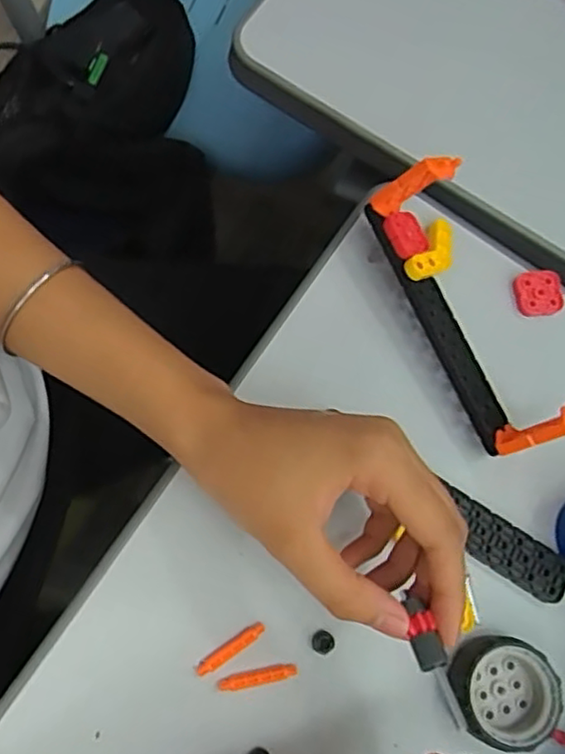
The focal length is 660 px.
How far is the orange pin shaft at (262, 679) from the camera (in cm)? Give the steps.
Edges: (217, 686), (297, 669)
Real size: about 3.9 cm
Apparent size = sqrt((297 - 217)^2 + (686 - 669)^2) = 82 px
Distance = focal length * real size / apparent size = 660 * 3.9 / 82 = 31.4 cm
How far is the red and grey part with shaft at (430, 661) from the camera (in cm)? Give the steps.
Edges: (403, 597), (465, 728)
Real size: about 5.8 cm
Apparent size = sqrt((465 - 403)^2 + (728 - 597)^2) = 145 px
Distance = focal length * real size / apparent size = 660 * 5.8 / 145 = 26.4 cm
